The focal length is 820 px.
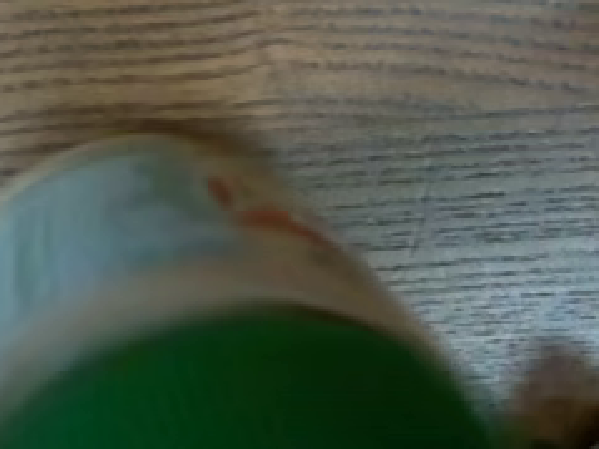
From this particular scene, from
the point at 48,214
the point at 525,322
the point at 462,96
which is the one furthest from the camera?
the point at 525,322

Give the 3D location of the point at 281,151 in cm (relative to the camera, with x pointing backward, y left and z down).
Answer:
(-13.8, 0.3, -1.2)

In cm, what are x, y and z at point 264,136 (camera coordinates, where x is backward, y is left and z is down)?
(-13.6, 0.6, -1.5)

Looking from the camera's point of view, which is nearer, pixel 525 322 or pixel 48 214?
pixel 48 214

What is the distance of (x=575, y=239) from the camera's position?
15.7 cm

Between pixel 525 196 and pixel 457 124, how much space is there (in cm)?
1.9

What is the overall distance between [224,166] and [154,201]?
1.9 cm

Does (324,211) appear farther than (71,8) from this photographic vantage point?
Yes

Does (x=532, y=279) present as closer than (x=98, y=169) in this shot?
No

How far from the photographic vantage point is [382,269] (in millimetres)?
150

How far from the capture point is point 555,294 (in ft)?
0.526

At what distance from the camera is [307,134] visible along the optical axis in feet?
0.451

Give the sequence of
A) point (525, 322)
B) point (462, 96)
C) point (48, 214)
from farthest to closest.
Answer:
point (525, 322), point (462, 96), point (48, 214)

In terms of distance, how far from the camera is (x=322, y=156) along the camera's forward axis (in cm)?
14.0

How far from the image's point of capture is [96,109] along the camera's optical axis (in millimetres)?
128

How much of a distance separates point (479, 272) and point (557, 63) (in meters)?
0.038

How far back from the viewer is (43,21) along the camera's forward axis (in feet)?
0.395

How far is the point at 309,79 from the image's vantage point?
13.4 cm

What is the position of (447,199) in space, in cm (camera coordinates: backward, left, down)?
(-14.8, -2.4, -0.5)

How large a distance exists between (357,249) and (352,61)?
0.109 feet

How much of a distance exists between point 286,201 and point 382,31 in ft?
0.102

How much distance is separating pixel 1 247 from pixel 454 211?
7.7 centimetres

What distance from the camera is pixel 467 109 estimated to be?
14.2 cm
